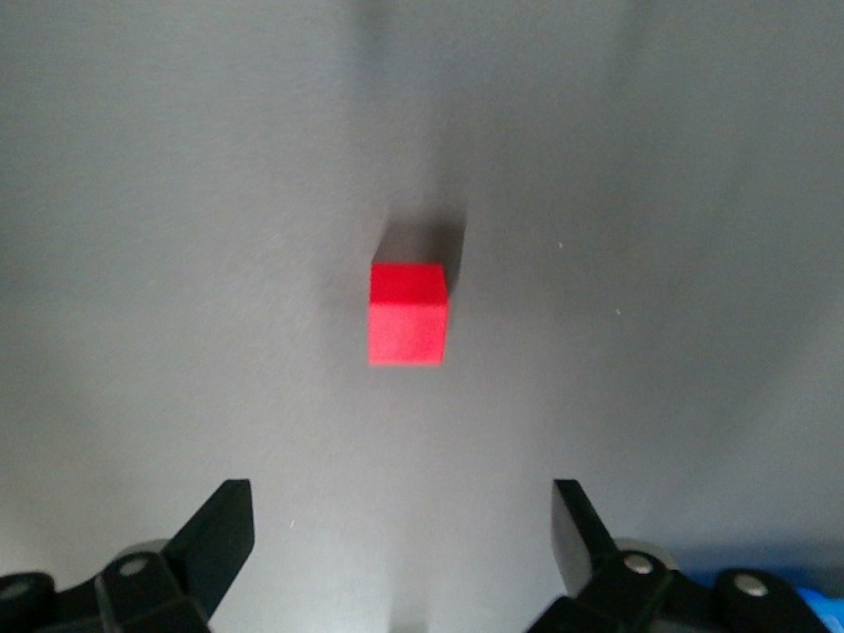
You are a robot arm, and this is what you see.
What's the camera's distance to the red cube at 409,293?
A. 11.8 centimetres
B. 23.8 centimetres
B.
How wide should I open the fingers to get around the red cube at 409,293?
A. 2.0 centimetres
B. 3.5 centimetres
B.
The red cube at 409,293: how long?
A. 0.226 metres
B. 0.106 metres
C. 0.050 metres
C.
